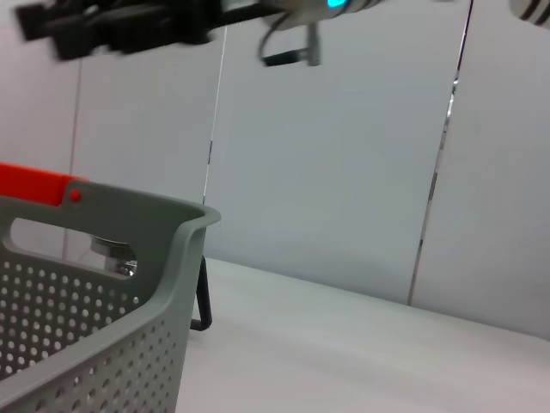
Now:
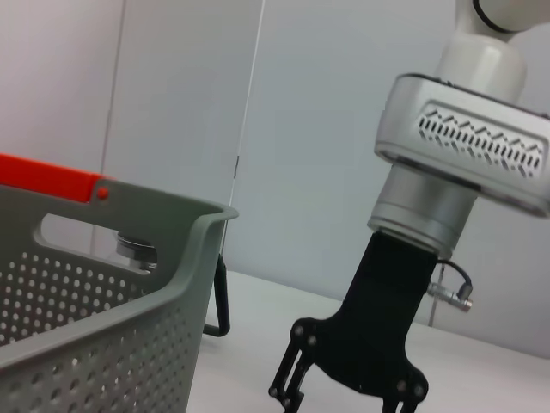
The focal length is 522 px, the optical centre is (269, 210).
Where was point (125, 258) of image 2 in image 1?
[99, 256]
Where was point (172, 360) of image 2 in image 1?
[158, 373]
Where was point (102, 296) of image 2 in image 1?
[80, 302]
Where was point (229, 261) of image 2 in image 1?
[206, 248]
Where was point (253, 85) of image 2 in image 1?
[225, 67]
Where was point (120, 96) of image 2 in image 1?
[87, 86]
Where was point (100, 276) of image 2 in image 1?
[77, 282]
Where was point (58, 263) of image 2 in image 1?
[30, 270]
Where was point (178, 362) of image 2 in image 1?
[164, 374]
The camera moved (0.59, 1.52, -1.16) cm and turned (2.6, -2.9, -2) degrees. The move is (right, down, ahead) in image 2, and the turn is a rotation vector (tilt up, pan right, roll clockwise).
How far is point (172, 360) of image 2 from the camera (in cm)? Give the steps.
Match in image 1: (158, 373)
Lens distortion: small
Corrected for the turn = (158, 373) rotated by (-2.6, 2.9, 2) degrees = (178, 394)
Parallax in y = 394 − 360 = 34 px
Pixels from centre = 394 − 210 = 184 px
Depth = (focal length × move down − pixels from centre × move ahead) / parallax = (522 × 1.52 − 184 × (-1.16)) / 34 = (793.44 − (-213.44)) / 34 = 1006.88 / 34 = 29.6 cm
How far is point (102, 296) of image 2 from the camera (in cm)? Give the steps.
Match in image 1: (80, 302)
Lens distortion: small
Corrected for the turn = (80, 302) rotated by (-2.6, 2.9, 2) degrees = (104, 319)
Parallax in y = 319 − 296 = 23 px
Pixels from centre = 319 − 210 = 109 px
Depth = (focal length × move down − pixels from centre × move ahead) / parallax = (522 × 1.52 − 109 × (-1.16)) / 23 = (793.44 − (-126.44)) / 23 = 919.88 / 23 = 40.0 cm
